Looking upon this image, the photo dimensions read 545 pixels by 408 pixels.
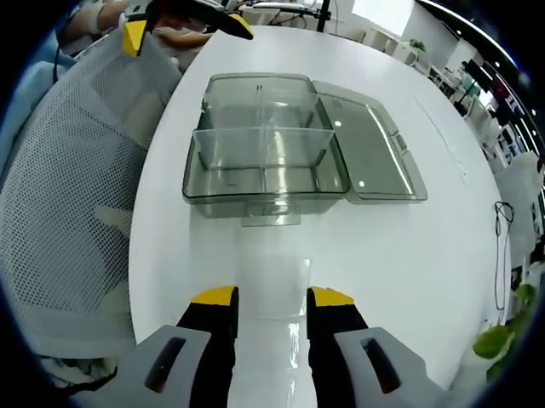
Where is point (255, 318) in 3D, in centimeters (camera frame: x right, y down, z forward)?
(-1.4, 8.8, 12.5)

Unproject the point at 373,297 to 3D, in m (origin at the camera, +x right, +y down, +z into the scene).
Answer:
(0.095, 0.085, 0.136)

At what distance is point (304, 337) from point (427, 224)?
0.20 metres

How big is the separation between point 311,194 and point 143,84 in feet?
1.00

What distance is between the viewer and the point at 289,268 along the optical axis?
0.14 metres

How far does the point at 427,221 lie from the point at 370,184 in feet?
0.41

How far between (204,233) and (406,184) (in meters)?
0.21

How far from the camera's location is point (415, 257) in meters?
0.15

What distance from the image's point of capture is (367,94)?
0.26 m

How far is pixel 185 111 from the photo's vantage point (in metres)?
0.20

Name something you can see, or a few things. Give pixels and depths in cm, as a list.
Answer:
- pale rectangle [286, 285]: 13.7 cm

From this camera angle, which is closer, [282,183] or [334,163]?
[334,163]

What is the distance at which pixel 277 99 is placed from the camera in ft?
0.51

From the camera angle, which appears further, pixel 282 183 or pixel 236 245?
pixel 282 183

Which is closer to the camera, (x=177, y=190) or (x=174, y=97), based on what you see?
(x=177, y=190)

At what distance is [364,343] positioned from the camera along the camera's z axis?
0.158 feet

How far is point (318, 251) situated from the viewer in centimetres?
15.0

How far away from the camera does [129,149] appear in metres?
0.18
